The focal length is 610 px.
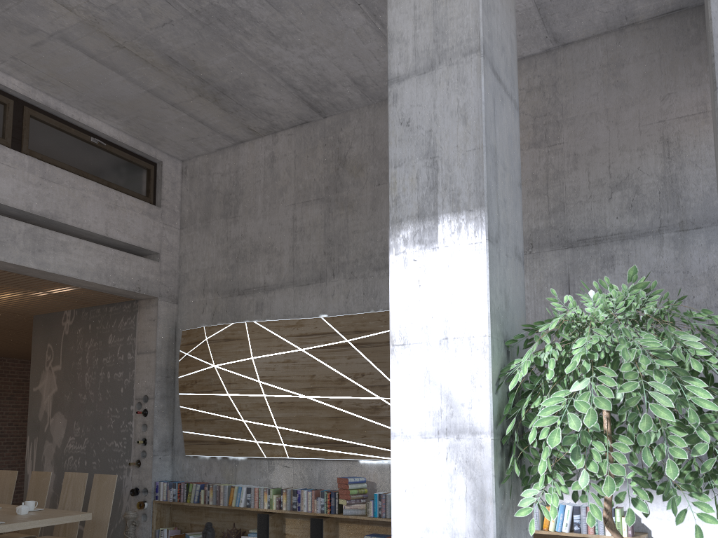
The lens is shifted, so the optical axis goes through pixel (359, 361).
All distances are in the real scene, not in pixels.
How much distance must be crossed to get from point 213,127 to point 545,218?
4.00 meters

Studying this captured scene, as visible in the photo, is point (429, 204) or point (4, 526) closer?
point (429, 204)

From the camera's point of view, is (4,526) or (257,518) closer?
(4,526)

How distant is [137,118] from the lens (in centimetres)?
692

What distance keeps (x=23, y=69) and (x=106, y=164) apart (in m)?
1.33

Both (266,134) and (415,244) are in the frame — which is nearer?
(415,244)

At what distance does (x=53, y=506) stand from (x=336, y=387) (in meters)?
4.52

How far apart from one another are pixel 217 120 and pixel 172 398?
3357 mm

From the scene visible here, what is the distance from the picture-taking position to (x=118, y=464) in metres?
7.63

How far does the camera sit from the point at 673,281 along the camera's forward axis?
5.00 meters

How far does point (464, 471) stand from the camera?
7.23 feet

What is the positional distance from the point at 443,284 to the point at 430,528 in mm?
907

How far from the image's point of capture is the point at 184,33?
5438 millimetres

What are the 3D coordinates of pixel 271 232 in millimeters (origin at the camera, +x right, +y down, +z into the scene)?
(-1026, -1501, 7168)

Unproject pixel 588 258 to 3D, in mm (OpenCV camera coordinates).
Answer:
(2000, -895, 5354)

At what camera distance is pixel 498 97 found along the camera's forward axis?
2479 millimetres

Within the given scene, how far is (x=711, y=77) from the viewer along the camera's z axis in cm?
213

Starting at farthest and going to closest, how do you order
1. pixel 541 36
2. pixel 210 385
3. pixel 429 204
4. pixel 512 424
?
pixel 210 385 → pixel 541 36 → pixel 429 204 → pixel 512 424

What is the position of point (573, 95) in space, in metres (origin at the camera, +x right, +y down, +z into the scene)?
(1.94, -2.40, 5.55)

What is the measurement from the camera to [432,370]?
2303 mm

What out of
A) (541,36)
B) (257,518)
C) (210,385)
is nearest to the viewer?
(541,36)

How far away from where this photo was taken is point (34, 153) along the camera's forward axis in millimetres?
6333

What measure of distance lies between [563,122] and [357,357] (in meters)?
2.95
